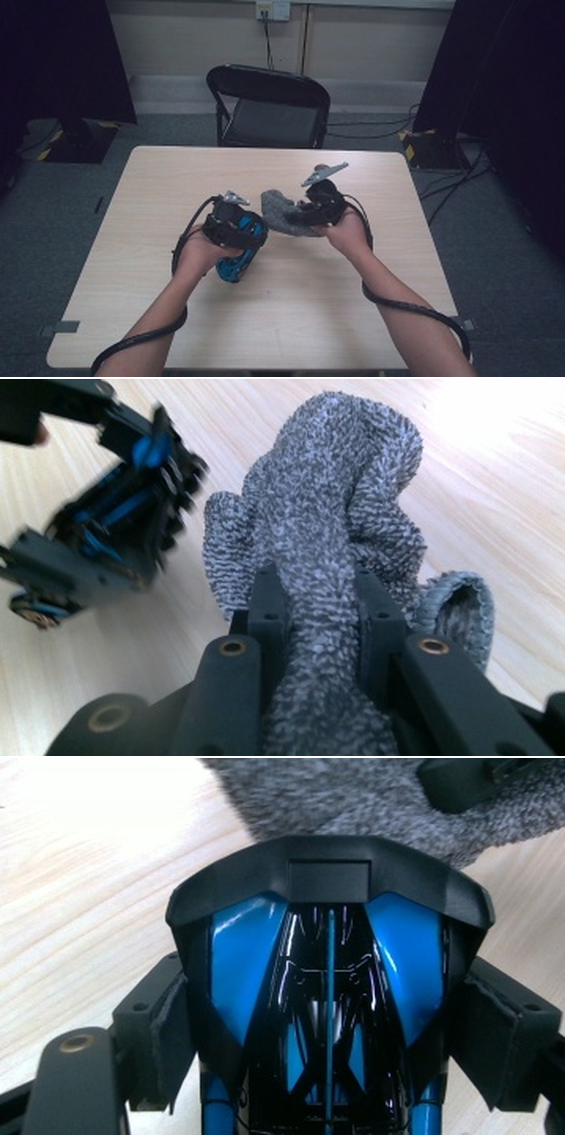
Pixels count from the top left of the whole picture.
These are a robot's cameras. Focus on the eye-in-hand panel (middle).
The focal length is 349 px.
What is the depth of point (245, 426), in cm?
29.8
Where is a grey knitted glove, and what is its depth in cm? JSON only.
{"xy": [335, 524], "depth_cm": 10.0}
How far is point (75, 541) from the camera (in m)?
0.135
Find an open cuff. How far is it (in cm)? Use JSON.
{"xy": [458, 609], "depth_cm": 11.1}
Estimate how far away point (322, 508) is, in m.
0.102
